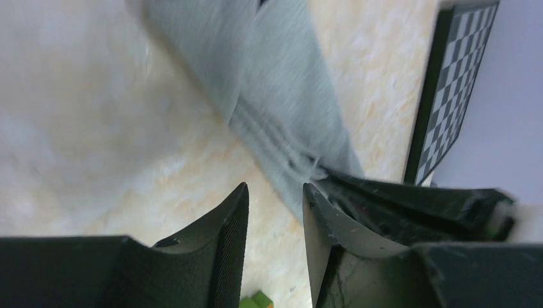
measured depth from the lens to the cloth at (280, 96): 20.1cm
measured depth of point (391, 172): 45.7cm
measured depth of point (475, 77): 62.6cm
